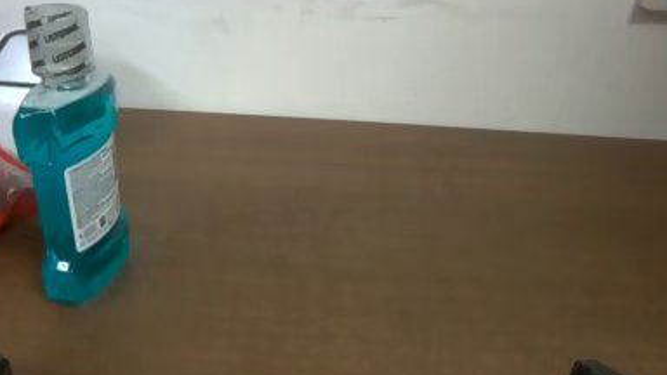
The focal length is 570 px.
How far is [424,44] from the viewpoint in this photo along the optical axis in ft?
1.977

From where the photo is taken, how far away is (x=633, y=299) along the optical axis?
40.9 cm

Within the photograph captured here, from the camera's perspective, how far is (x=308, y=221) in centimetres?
45.3

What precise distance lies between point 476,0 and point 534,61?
0.095 m

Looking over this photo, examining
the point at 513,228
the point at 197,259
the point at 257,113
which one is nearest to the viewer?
the point at 197,259

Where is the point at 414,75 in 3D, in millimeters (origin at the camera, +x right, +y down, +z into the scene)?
(86, -122, 620)

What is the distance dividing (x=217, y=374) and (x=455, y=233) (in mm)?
229

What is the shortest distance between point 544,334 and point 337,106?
13.68 inches

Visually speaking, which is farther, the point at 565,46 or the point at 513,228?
the point at 565,46

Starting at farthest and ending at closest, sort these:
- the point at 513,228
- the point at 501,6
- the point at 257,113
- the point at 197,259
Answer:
the point at 257,113 > the point at 501,6 > the point at 513,228 > the point at 197,259

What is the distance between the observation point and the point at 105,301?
0.349 metres

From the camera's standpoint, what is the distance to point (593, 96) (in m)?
0.643

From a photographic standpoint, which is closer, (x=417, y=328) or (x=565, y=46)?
(x=417, y=328)

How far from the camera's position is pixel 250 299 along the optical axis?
36.5cm

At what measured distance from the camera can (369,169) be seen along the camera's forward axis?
542 millimetres

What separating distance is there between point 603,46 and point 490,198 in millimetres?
237

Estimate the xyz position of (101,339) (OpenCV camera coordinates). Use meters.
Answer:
(-0.136, 0.089, 0.321)

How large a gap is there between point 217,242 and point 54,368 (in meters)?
0.148

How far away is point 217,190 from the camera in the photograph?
1.585ft

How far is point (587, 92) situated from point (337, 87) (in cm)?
27.5

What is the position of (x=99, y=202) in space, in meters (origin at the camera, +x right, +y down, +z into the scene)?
(-0.139, 0.009, 0.325)

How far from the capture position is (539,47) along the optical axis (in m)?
0.611

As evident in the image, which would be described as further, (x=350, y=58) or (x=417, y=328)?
(x=350, y=58)
